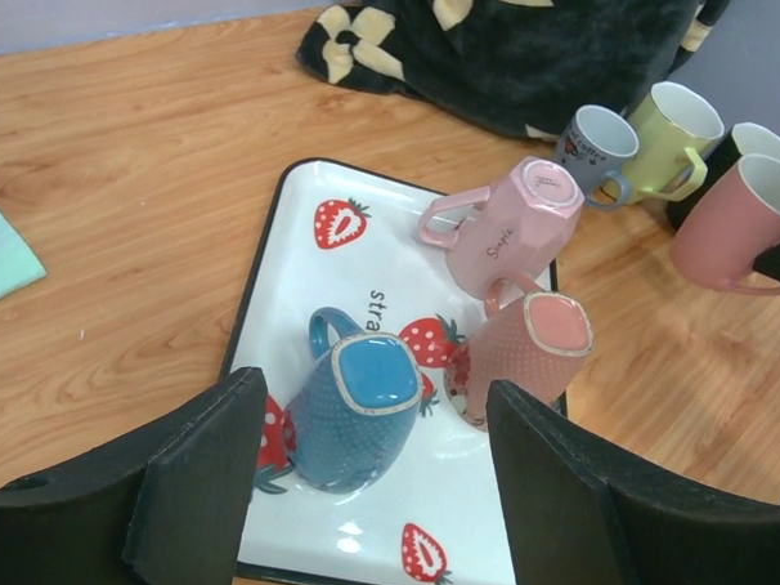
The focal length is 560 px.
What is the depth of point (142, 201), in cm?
45.3
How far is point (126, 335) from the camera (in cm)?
39.3
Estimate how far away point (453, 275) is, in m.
0.497
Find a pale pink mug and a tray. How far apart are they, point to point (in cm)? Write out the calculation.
Pale pink mug: pixel (726, 241), depth: about 46.5 cm
Tray: pixel (325, 540), depth: about 35.6 cm
Gap across the image: about 38.8 cm
Depth gap = 46.5 - 35.6 = 10.9 cm
Total distance = sqrt(gap across the image^2 + depth gap^2) = sqrt(38.8^2 + 10.9^2) = 40.3 cm
